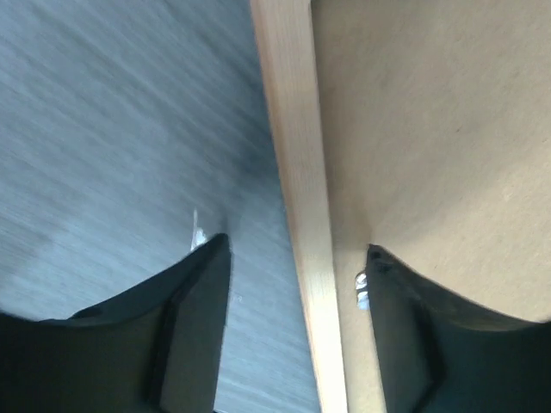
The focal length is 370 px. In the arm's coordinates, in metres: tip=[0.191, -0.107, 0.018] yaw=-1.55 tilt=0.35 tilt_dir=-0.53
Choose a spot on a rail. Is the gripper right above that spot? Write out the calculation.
Rail: at (297, 249)
Spot straight below the gripper: (296, 243)
Offset right in the image: about 0.001 m
Offset up in the image: about -0.005 m
Image right, in the arm's axes = (cos(yaw), sin(yaw)) = (cos(-1.55), sin(-1.55)) = (0.021, -1.000)
Image up, in the arm's axes = (-sin(yaw), cos(yaw)) = (1.000, 0.021)
Move = offset right * image right + offset up * image up = 0.001 * (0.021, -1.000) + (-0.005) * (1.000, 0.021) = (-0.005, -0.001) m
New position = tip + move = (0.191, -0.107) + (-0.005, -0.001) = (0.186, -0.108) m
Length of the move = sqrt((-0.005)^2 + (-0.001)^2) = 0.005 m
Lined up (within 0.02 m)? 0.005 < 0.02, so yes
